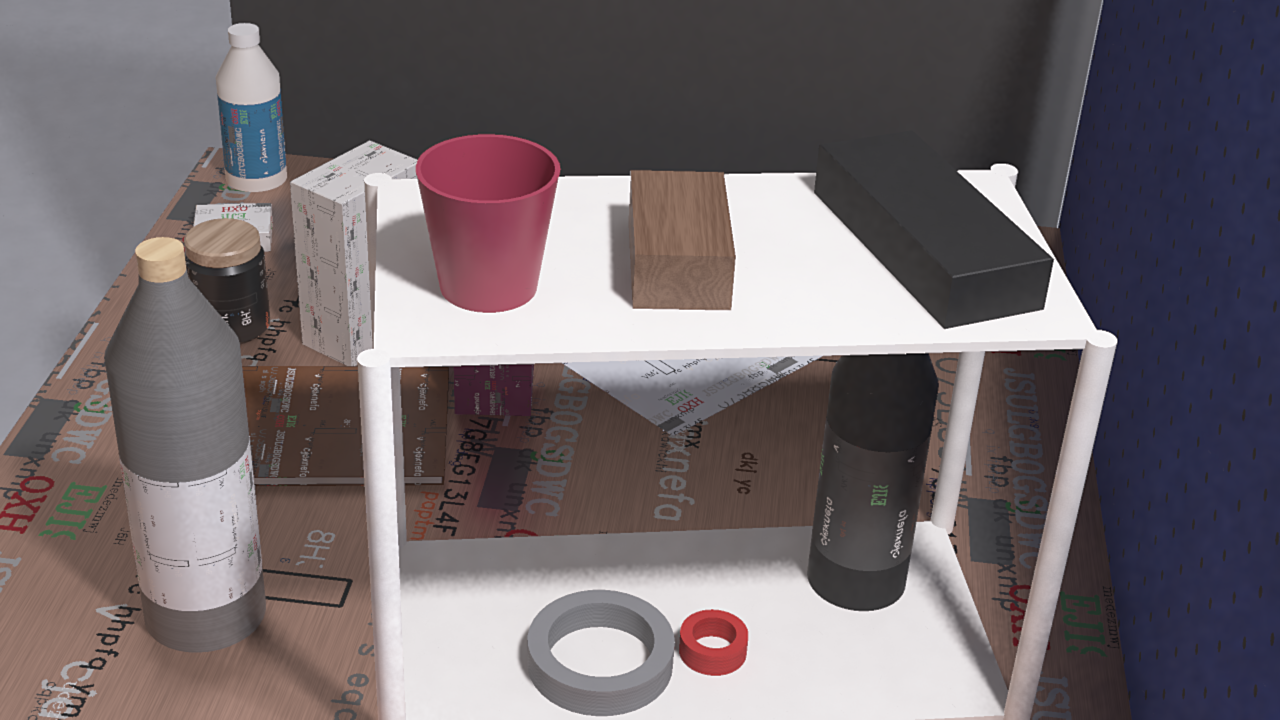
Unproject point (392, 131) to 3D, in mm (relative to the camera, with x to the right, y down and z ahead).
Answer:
(-282, -261, 2044)

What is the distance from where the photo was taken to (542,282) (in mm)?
1109

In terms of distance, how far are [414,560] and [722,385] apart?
0.356 meters

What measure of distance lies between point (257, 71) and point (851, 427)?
2.678 feet

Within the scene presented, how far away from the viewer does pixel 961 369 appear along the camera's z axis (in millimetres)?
1347

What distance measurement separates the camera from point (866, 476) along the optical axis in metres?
1.273

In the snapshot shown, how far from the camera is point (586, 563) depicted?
54.17 inches

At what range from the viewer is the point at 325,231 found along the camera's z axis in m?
1.525

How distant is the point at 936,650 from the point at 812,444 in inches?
10.44

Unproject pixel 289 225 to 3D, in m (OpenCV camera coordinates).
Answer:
(-0.351, -0.135, 1.792)

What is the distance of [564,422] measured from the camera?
153.7 centimetres

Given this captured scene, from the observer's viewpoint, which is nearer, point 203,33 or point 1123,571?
point 1123,571

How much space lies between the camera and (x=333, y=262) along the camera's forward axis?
153.8cm

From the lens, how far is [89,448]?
147.9cm

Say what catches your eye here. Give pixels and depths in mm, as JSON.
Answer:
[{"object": "cup", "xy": [488, 234], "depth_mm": 1037}]

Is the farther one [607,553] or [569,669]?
[607,553]

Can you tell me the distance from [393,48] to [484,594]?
84.3 cm

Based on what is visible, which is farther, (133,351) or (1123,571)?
(1123,571)
